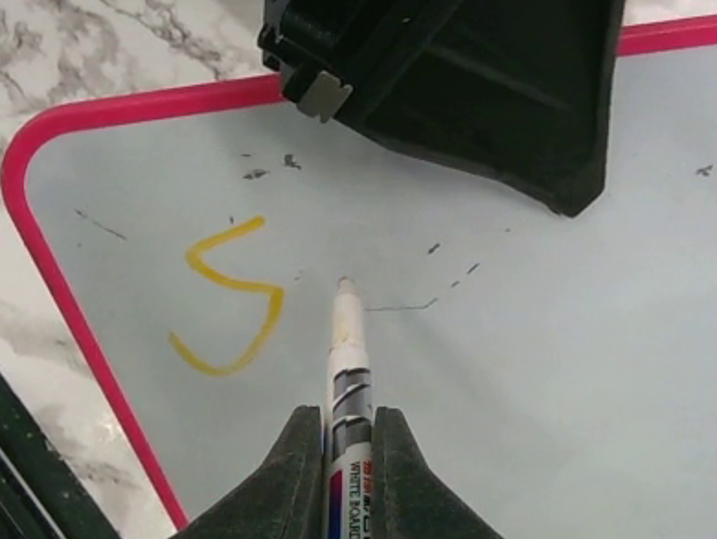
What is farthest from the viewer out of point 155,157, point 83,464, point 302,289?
point 83,464

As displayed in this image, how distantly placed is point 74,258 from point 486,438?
5.85 inches

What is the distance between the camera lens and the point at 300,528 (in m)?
0.083

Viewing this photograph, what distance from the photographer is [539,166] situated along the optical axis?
0.179 meters

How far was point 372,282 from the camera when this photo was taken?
0.213 meters

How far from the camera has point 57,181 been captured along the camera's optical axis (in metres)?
0.192

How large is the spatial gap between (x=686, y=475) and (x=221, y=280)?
0.193 metres

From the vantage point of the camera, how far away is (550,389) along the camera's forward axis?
240 mm

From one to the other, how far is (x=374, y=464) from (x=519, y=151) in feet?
0.312

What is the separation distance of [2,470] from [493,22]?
404 mm

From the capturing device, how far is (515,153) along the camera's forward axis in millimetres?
175

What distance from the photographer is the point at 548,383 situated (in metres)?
0.239

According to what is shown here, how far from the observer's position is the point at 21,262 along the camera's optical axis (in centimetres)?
46.1

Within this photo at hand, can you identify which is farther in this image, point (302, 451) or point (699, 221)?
point (699, 221)

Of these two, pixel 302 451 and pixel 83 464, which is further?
pixel 83 464

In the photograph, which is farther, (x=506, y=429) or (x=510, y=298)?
(x=506, y=429)

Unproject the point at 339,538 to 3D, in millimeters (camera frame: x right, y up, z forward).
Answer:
(-3, -36, 94)

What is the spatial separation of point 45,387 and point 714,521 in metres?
0.368

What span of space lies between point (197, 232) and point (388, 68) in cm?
8.5

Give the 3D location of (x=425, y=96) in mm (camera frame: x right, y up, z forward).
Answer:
(14, 37, 158)

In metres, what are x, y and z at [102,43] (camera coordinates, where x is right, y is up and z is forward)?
(-0.174, 0.152, 0.508)

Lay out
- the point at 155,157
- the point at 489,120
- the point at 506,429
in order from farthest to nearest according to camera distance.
the point at 506,429, the point at 155,157, the point at 489,120

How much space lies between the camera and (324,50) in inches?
5.00
